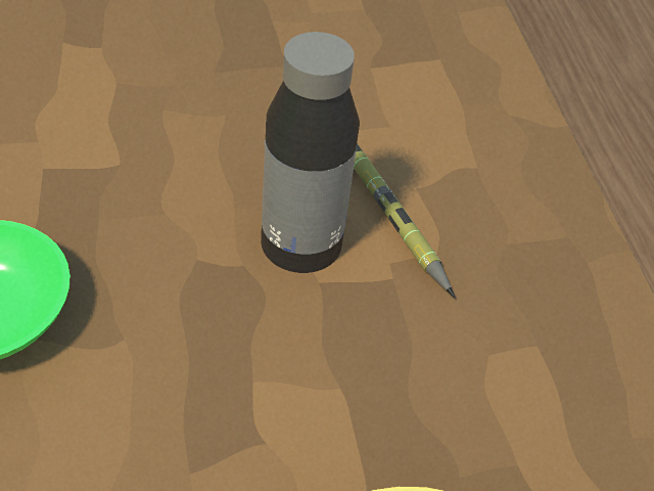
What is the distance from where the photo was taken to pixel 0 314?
42.5 cm

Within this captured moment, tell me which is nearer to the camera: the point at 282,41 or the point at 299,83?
the point at 299,83

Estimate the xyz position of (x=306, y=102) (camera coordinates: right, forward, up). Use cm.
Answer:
(-0.9, 38.8, 6.1)

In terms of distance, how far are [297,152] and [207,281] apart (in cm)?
9.2

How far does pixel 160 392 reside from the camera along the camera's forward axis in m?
0.409

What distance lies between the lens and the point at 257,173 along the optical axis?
506 millimetres

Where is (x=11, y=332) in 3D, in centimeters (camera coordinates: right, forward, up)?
(-14.6, 41.9, -4.0)

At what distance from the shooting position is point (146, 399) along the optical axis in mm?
406

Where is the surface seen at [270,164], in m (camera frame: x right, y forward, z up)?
(-0.026, 0.418, 0.038)

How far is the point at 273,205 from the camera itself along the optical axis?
0.434 metres

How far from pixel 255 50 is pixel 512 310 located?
0.243 metres

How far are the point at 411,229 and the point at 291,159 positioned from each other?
0.097m

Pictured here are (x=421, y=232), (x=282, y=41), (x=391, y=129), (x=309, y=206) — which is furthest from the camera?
(x=282, y=41)

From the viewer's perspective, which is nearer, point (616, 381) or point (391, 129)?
point (616, 381)

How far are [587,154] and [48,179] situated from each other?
119.1cm

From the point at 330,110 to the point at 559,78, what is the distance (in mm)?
1353

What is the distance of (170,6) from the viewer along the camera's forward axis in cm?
60.3

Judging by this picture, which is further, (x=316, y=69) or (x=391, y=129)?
(x=391, y=129)

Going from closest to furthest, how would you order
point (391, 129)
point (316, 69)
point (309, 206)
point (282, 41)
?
point (316, 69), point (309, 206), point (391, 129), point (282, 41)

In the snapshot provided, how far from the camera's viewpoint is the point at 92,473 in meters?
0.381

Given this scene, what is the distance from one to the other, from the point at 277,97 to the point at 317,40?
3.1 cm

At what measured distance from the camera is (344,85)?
0.386 metres

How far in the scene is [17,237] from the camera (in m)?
0.438
